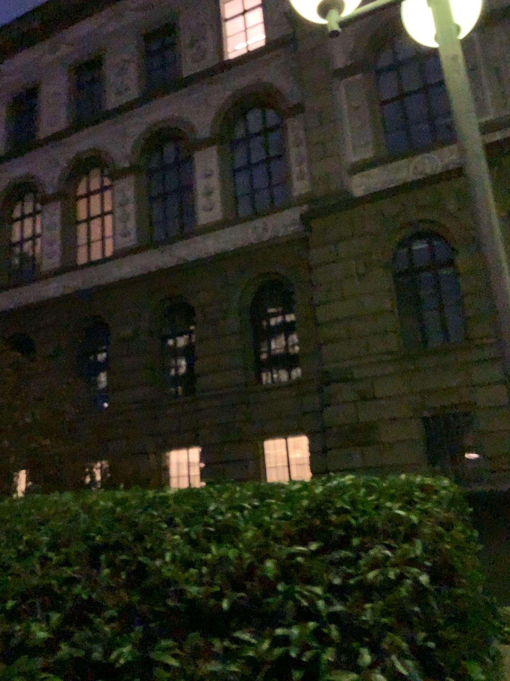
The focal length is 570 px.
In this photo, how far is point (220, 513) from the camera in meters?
2.21

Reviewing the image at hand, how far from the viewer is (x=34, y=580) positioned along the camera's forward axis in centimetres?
193

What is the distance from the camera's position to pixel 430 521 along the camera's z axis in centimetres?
198

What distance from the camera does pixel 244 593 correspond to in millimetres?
1736

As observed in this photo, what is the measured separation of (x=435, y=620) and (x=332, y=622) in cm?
31

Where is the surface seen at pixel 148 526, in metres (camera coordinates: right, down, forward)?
(-0.40, 0.73, 2.17)

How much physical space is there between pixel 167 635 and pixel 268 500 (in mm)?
727

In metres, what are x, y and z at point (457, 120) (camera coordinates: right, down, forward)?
(1.01, -1.06, 2.84)

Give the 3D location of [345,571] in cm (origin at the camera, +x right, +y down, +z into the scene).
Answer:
(27, 71, 170)

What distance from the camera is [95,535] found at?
218cm

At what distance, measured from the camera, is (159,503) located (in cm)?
245

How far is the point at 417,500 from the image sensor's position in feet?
7.15

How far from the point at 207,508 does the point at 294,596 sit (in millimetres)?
788

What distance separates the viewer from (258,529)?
2.01m

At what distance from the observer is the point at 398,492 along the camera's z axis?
2.29 meters
